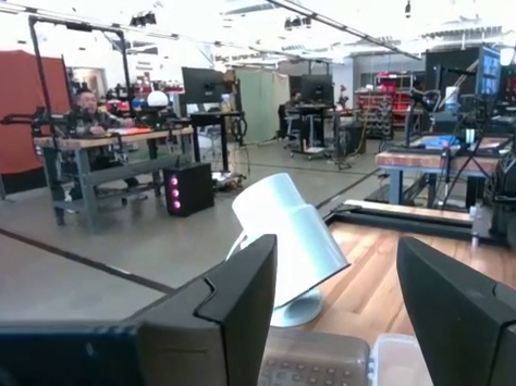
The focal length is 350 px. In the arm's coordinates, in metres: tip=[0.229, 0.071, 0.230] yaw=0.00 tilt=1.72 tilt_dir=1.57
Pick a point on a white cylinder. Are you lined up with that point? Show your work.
White cylinder: pixel (286, 245)
Spot straight below the gripper: below the picture
Offset right in the picture: about -0.042 m
Offset up in the picture: about 0.305 m
Picture right, in the arm's axes = (cos(yaw), sin(yaw)) = (cos(0.00), sin(0.00)) = (1.000, 0.000)
Picture up, in the arm's axes = (-sin(yaw), cos(yaw)) = (0.000, 1.000)
Move = offset right * picture right + offset up * picture up = -0.042 * (1.000, 0.000) + 0.305 * (0.000, 1.000) = (-0.042, 0.305) m
New position = tip + move = (0.229, 0.071) + (-0.042, 0.305) = (0.187, 0.376) m
Length of the move = sqrt((-0.042)^2 + 0.305^2) = 0.308 m
Lined up (within 0.02 m)? 0.308 >= 0.02, so no
